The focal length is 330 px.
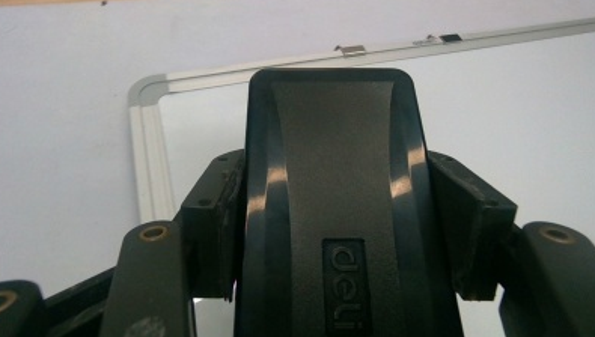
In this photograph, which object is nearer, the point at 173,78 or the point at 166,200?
the point at 166,200

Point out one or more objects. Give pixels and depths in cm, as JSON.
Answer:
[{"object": "black whiteboard eraser", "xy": [338, 215], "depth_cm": 7.8}]

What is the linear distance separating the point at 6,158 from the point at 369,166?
0.210 meters

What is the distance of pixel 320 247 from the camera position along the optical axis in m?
0.074

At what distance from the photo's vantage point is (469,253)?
0.229 feet

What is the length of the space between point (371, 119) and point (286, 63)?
0.529 feet

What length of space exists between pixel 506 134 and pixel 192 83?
0.722ft

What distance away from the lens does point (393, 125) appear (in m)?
0.090

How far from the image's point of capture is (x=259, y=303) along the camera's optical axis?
0.227 feet

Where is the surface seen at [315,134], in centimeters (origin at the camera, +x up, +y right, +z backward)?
(0.9, 0.5, -8.8)

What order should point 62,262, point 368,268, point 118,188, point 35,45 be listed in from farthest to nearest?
point 35,45 → point 118,188 → point 62,262 → point 368,268

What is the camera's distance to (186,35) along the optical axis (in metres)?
0.259

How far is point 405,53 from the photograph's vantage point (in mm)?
256

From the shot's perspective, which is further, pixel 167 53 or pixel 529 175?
pixel 167 53

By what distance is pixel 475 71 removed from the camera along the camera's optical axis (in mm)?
261

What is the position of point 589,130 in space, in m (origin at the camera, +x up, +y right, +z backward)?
(0.029, 0.218, -0.243)

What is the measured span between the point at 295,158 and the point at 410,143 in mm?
31

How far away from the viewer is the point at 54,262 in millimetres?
158
